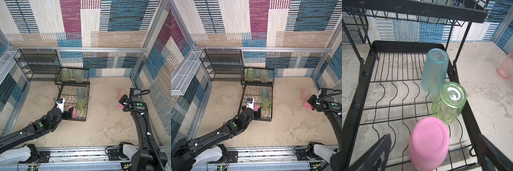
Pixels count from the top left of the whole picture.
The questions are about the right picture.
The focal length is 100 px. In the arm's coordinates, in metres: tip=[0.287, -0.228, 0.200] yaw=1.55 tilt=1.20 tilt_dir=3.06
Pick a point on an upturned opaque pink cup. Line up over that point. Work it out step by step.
Upturned opaque pink cup: at (429, 143)
Spot straight below the gripper: (425, 152)
Error right in the image ≈ 0.005 m
Error up in the image ≈ 0.010 m
Image right, in the arm's axes = (cos(yaw), sin(yaw)) = (cos(1.55), sin(1.55)) = (0.021, 1.000)
Image up, in the arm's axes = (-sin(yaw), cos(yaw)) = (-1.000, 0.021)
Move = error right × image right + error up × image up = 0.005 × (0.021, 1.000) + 0.010 × (-1.000, 0.021) = (-0.010, 0.005) m
New position = tip + move = (0.287, -0.228) + (-0.010, 0.005) = (0.277, -0.223) m
Length of the move = √((-0.010)² + 0.005²) = 0.011 m
Lined up to begin with (within 0.02 m)? 0.011 < 0.02, so yes
